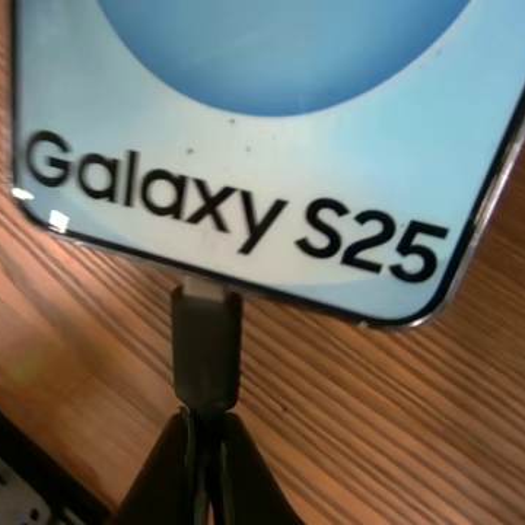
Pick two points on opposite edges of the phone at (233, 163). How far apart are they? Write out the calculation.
Physical size ≈ 7.1 cm
Edge pixels: (12, 163), (512, 163)
Size in the image = 512 - 12 = 500 px
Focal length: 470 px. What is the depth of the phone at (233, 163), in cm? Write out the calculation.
Distance from the camera = focal length × physical size / size in the image = 470 × 7.1 / 500 = 6.7 cm
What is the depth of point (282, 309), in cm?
23.0
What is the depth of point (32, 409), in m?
0.319
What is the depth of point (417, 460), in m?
0.219
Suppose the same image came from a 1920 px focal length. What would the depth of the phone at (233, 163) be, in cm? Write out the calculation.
Distance from the camera = focal length × physical size / size in the image = 1920 × 7.1 / 500 = 27.3 cm
